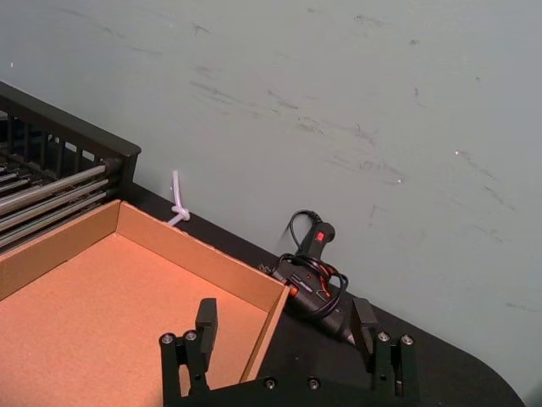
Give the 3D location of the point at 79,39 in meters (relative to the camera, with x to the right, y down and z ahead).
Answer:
(-0.250, -0.218, 0.426)

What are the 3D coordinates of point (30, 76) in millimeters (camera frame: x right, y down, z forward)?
(-347, -188, 472)

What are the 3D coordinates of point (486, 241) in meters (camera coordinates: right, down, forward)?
(0.235, 0.036, 0.364)

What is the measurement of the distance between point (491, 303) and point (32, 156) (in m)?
0.56

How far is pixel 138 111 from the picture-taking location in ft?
1.42

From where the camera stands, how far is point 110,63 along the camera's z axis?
42.3 cm

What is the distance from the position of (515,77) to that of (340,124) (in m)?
0.16

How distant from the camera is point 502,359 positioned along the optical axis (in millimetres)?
406

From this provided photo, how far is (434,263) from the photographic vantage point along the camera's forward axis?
1.274 feet

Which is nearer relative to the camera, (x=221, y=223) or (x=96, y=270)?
(x=96, y=270)

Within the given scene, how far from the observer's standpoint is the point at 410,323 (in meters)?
0.41

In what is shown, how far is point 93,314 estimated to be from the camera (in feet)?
0.88

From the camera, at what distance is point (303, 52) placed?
35.0 cm

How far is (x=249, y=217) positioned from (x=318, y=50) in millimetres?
212

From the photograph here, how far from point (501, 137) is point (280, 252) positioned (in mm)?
274

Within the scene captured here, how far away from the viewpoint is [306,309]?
33.4 centimetres

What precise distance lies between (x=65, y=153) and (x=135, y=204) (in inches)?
3.74

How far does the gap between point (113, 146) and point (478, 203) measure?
1.273 ft

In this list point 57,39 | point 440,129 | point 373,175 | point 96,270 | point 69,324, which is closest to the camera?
point 69,324

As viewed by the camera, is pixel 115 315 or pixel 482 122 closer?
pixel 115 315

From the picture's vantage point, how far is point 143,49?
40.3cm

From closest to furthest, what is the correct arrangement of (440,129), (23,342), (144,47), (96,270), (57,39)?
(23,342) → (96,270) → (440,129) → (144,47) → (57,39)

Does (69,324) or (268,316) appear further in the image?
(268,316)
